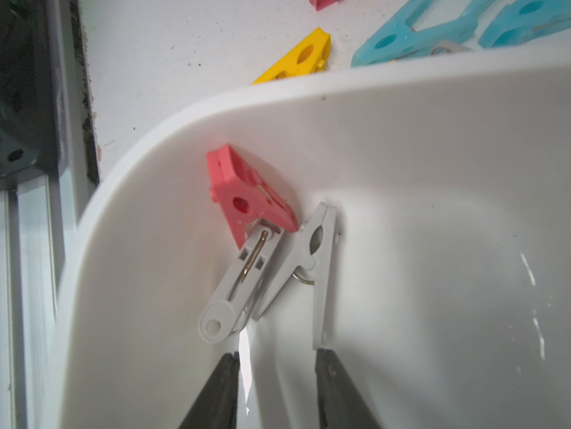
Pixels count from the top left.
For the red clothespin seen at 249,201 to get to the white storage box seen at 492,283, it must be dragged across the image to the right.
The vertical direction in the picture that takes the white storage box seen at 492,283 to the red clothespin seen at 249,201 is up.
